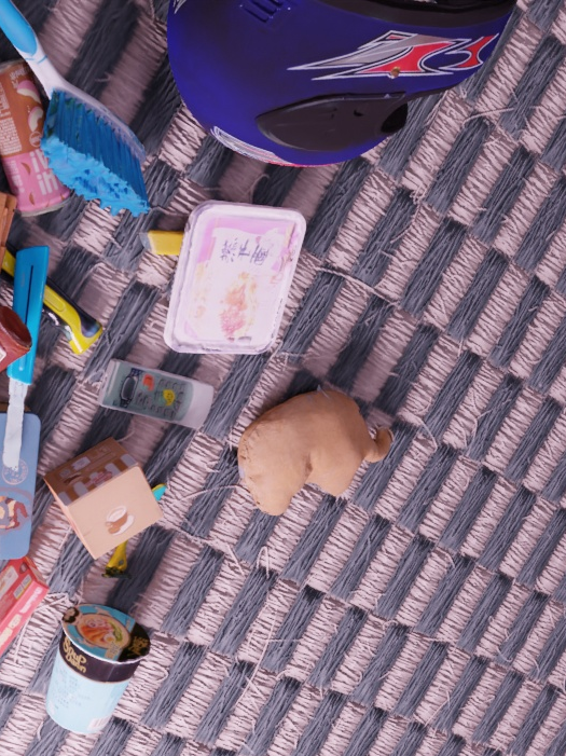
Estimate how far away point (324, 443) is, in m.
1.169
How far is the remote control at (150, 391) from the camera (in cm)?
114.0
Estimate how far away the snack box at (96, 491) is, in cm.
110.8
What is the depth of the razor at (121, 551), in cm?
117.4
